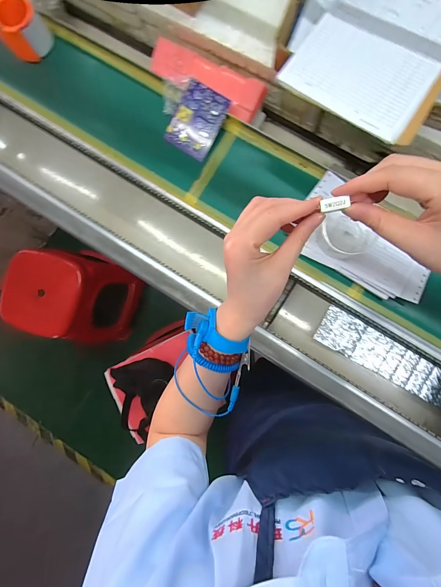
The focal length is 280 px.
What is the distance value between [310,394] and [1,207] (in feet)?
4.251

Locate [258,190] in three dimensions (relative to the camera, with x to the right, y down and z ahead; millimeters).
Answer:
(86, -234, 640)

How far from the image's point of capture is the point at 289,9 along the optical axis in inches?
18.59

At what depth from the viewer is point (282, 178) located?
602mm

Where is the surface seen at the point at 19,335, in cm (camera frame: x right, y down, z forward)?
(-100.9, 21.2, 141.1)

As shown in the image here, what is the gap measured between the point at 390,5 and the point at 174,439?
2.401 ft

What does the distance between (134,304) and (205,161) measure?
32.21 inches

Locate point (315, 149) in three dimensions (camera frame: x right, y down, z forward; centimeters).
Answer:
(22.4, -34.0, 66.2)

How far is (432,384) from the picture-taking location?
0.633 metres

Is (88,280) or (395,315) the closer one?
(395,315)

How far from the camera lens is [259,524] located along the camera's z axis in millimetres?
212

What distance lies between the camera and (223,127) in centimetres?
57.4

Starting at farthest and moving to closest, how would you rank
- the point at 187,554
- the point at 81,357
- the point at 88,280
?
the point at 81,357 > the point at 88,280 > the point at 187,554

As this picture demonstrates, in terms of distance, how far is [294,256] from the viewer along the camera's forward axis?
236 millimetres

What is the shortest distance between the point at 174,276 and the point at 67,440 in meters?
1.300

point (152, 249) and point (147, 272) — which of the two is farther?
point (152, 249)

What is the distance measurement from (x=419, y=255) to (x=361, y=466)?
18.5 centimetres

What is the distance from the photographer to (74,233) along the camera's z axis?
0.610m

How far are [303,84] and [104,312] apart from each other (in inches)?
56.34

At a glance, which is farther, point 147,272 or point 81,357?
point 81,357

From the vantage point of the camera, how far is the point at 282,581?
138mm

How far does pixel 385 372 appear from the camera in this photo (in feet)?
2.118

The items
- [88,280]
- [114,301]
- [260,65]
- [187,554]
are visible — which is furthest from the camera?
[114,301]
